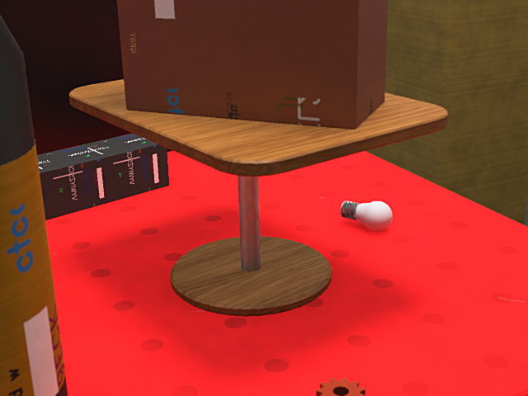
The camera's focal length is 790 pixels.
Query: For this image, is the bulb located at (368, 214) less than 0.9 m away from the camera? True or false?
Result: True
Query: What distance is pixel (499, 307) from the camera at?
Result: Around 0.493 m
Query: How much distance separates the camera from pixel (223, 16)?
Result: Around 0.431 m
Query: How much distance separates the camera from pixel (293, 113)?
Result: Around 0.435 m
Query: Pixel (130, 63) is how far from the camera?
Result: Around 0.463 m
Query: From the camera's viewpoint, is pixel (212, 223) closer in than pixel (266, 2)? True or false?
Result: False
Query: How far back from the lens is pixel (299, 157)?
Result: Around 0.388 m
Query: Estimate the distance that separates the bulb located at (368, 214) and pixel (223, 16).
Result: Around 0.225 m
